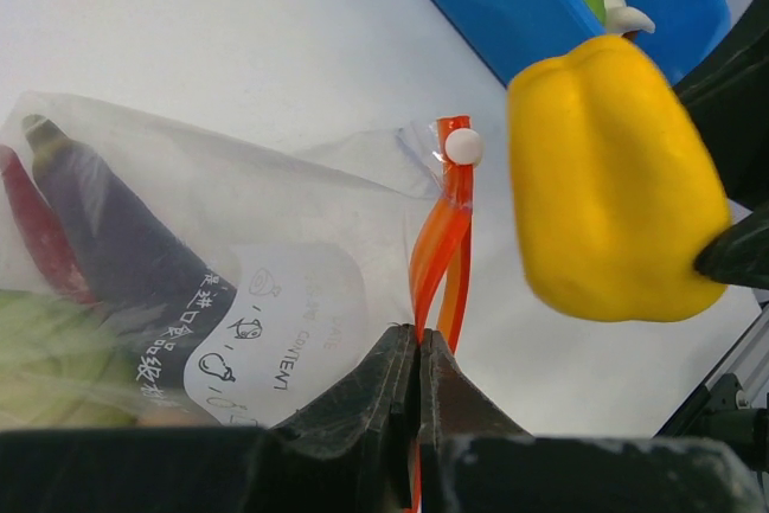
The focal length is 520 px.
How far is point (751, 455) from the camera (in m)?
0.503
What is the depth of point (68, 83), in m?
0.315
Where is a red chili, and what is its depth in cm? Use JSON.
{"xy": [37, 222], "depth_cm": 27.3}
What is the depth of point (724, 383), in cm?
59.2
